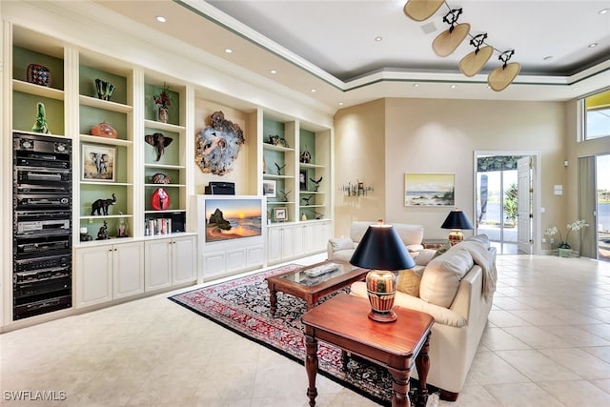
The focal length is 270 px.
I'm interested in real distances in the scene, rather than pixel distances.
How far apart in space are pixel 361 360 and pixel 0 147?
13.3 ft

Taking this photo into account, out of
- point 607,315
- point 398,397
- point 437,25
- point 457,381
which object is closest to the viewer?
point 398,397

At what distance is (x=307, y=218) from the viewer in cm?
718

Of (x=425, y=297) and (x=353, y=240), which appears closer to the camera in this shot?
(x=425, y=297)

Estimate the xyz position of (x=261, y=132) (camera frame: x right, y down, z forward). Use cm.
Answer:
(-89, -146, 557)

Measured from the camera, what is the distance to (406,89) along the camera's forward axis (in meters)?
5.84

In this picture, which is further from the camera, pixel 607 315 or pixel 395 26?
pixel 395 26

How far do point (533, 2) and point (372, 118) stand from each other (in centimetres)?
337

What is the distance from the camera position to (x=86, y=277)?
3.27 meters

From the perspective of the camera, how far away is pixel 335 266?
380 centimetres

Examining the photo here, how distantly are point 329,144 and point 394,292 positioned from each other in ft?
19.4

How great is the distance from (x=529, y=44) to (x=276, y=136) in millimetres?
4886

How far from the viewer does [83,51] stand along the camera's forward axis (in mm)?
3379

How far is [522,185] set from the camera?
6.96m

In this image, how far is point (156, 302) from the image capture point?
361cm

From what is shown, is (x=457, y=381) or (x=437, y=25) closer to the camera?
(x=457, y=381)

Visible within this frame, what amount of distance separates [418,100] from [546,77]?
239 centimetres

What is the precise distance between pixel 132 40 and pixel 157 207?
233 centimetres

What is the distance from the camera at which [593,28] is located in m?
4.20

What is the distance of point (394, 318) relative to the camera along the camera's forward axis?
5.69ft

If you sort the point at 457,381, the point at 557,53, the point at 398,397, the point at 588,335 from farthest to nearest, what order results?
1. the point at 557,53
2. the point at 588,335
3. the point at 457,381
4. the point at 398,397

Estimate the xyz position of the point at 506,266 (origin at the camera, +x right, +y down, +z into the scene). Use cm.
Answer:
(407, 127, 550)

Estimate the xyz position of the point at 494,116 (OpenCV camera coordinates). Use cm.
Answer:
(447, -205, 643)
